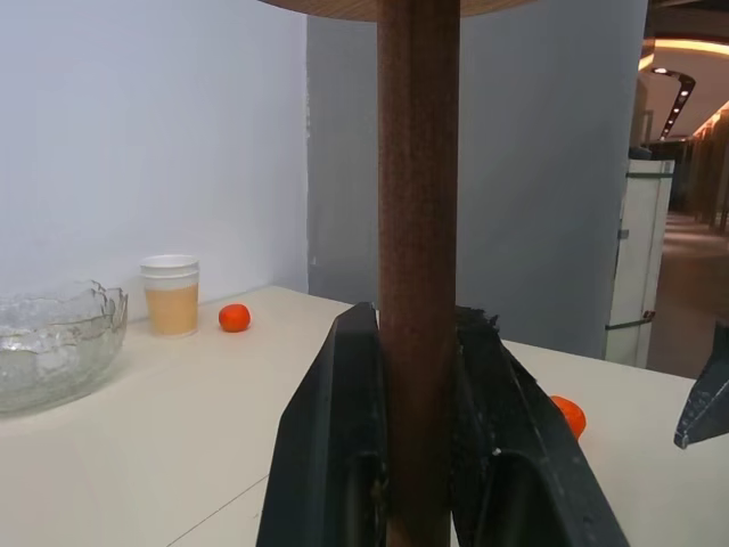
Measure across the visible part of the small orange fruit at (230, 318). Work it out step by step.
Physical size ≈ 4.3 cm
Edge pixels: (219, 318), (250, 318)
Size in pixels = 250 - 219 = 31 px
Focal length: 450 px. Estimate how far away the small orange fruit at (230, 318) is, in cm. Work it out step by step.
Depth = focal length · physical size / size in pixels = 450 · 4.3 / 31 = 62.4 cm
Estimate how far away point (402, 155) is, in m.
0.07
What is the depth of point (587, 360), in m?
0.55
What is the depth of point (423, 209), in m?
0.07
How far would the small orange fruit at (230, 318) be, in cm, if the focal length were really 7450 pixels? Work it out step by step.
Depth = focal length · physical size / size in pixels = 7450 · 4.3 / 31 = 1033.4 cm
